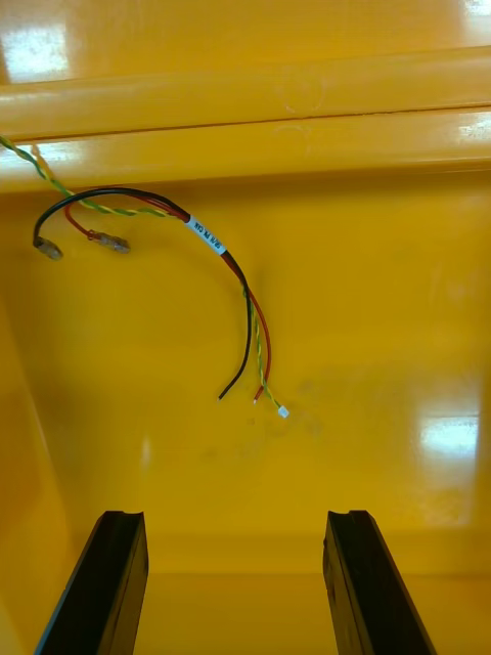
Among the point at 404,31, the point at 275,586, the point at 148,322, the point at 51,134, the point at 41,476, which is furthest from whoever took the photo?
the point at 275,586

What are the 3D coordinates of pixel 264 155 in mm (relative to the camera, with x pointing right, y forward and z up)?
(9, 126, 54)

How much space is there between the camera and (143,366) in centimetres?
22.8

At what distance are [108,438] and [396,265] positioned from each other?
193 millimetres

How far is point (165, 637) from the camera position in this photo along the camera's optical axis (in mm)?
255

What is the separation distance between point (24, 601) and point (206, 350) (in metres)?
0.18

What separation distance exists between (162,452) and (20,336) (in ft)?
0.35

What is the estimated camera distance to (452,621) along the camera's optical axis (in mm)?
254

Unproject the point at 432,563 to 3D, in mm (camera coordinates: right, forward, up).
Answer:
(135, 275, -163)

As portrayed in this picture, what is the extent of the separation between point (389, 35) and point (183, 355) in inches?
6.92

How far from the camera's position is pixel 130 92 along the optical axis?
0.399 feet

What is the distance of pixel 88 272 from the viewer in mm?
209

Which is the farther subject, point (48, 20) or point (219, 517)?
point (219, 517)

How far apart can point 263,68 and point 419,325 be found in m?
0.15

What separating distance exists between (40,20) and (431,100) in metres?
0.16

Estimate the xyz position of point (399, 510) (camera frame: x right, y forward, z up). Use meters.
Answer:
(0.105, 0.259, -0.119)

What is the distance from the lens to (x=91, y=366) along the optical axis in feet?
0.75

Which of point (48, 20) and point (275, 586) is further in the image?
point (275, 586)

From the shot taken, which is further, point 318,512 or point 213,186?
point 318,512

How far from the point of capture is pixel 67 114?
4.90 inches

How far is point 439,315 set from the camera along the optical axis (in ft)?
0.69

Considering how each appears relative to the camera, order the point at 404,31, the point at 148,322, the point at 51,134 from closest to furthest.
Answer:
the point at 51,134
the point at 404,31
the point at 148,322

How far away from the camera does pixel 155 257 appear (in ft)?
0.67
